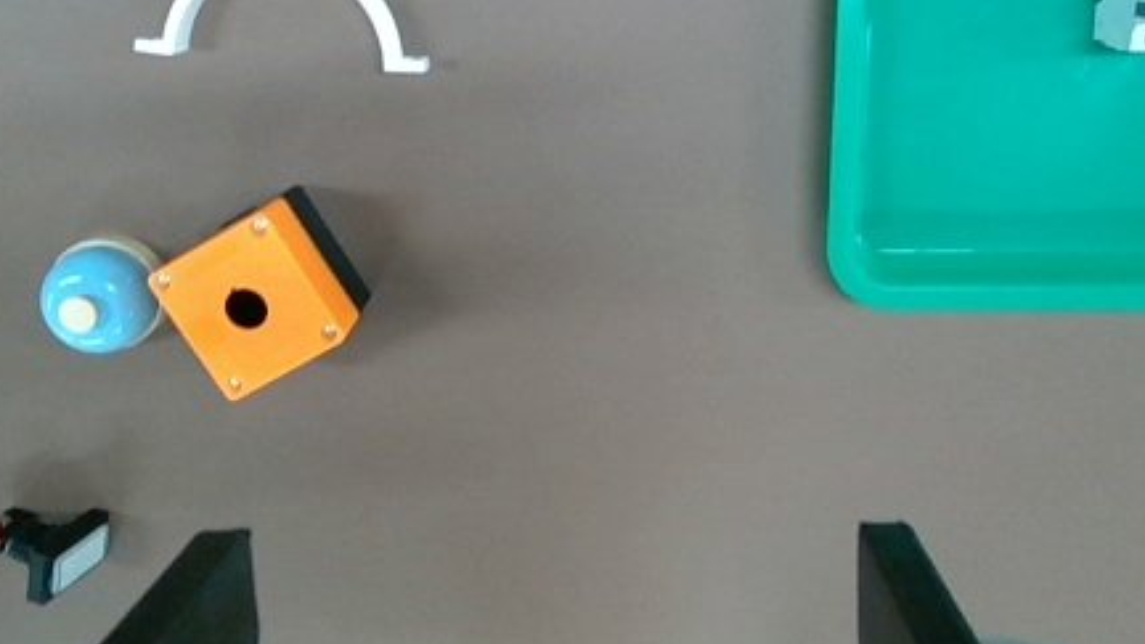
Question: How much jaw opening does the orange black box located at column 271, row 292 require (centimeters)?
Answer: 8.9 centimetres

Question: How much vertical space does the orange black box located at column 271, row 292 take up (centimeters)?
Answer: 6.3 centimetres

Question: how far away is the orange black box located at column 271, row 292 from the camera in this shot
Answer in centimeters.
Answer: 51.3 centimetres

